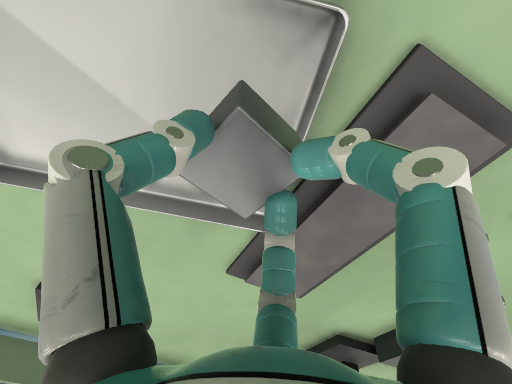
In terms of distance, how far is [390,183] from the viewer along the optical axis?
0.08m

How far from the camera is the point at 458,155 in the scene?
69mm

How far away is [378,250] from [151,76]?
0.34 meters

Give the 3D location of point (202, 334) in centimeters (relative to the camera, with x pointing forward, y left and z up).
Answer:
(59.0, 12.0, -32.1)

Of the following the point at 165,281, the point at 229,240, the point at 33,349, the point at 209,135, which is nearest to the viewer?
the point at 209,135

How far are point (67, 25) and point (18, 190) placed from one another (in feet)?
0.76

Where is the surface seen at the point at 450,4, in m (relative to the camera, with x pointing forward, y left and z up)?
(0.180, -0.134, 0.129)

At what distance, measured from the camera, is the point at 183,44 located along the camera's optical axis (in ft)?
0.67

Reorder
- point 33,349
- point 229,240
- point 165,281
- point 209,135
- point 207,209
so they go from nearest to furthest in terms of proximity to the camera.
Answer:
point 209,135 < point 207,209 < point 229,240 < point 165,281 < point 33,349

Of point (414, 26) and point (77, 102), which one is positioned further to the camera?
point (77, 102)

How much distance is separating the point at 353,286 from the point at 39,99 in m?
0.46

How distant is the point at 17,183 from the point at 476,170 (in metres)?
0.47

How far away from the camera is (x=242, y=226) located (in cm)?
30.1

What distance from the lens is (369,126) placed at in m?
0.23

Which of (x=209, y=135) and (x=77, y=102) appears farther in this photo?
(x=77, y=102)

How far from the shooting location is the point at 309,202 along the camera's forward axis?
29.8cm

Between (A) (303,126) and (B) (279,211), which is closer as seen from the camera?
(B) (279,211)

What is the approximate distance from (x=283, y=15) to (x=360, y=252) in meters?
0.29

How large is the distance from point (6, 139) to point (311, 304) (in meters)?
0.48

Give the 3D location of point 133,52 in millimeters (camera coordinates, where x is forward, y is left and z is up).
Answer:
(210, 98, 112)

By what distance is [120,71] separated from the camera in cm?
22.0

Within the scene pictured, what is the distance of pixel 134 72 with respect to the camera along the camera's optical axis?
0.22 m

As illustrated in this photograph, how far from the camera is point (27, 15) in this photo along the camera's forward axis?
0.648 ft
